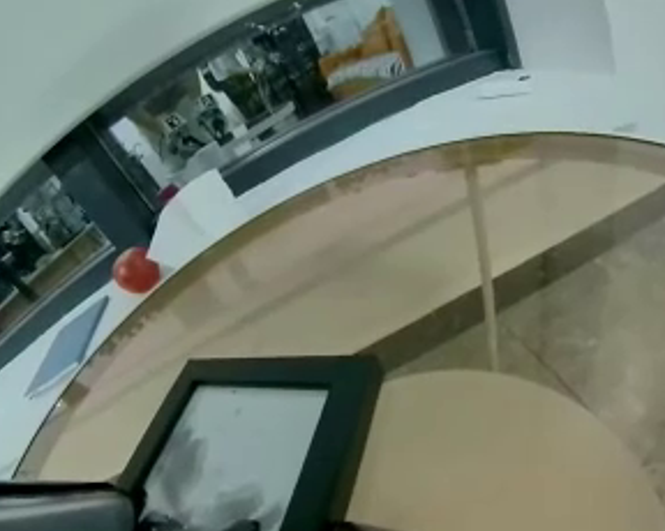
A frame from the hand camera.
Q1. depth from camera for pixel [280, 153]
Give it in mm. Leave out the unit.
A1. 739

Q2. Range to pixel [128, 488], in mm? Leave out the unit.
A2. 120

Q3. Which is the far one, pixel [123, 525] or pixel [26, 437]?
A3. pixel [26, 437]

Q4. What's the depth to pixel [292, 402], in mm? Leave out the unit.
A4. 125

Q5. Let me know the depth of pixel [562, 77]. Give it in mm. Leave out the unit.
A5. 602

